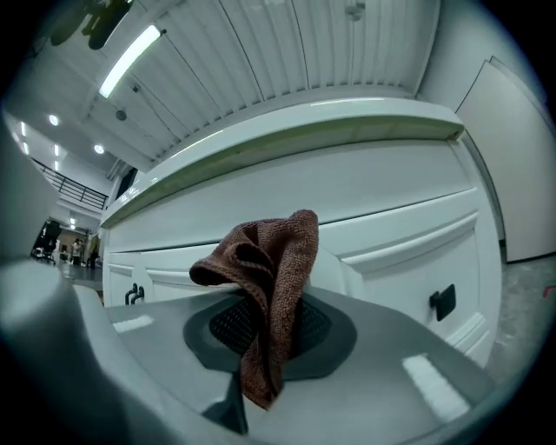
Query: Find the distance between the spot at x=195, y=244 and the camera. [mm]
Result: approx. 158 mm
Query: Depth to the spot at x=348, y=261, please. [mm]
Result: approx. 108 mm
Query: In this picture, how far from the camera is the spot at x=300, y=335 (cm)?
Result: approx. 7.3 cm
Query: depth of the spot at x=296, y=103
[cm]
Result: approx. 151.2 cm
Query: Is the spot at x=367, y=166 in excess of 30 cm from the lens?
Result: no
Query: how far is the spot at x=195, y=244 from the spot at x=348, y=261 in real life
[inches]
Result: approx. 7.1 in
